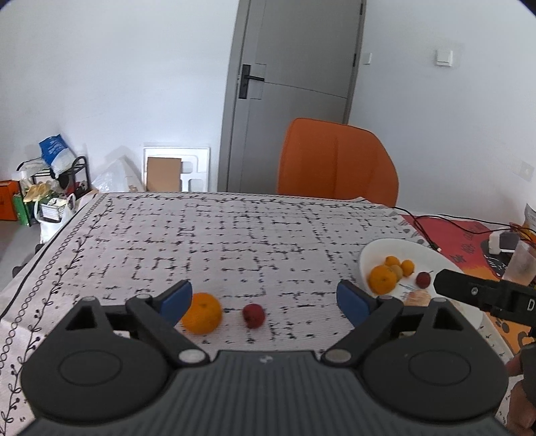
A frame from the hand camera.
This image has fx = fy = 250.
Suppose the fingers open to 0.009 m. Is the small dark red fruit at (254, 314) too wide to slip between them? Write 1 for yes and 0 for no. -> 1
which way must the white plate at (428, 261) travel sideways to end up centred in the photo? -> Left
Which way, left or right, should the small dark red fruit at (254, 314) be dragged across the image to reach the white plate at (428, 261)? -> Right
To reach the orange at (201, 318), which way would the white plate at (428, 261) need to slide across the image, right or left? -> Left
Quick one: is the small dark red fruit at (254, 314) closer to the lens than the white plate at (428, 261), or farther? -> Closer
